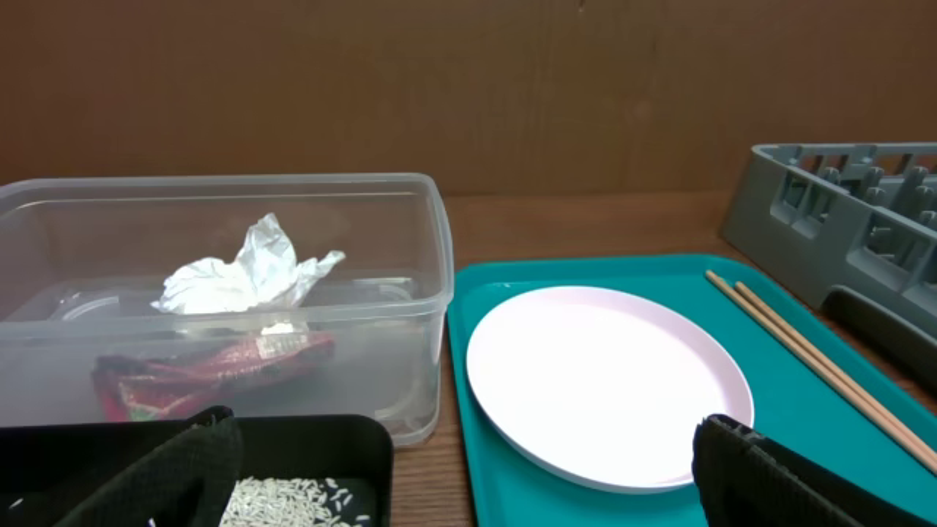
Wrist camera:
What lateral offset do the fingertips have to make up to be aligned with the white tissue?
left by 0.151 metres
Relative to the gripper, how far over to the left or right is the teal tray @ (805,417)?
right by 0.228 metres
distance from camera to the teal tray?
around 0.319 metres
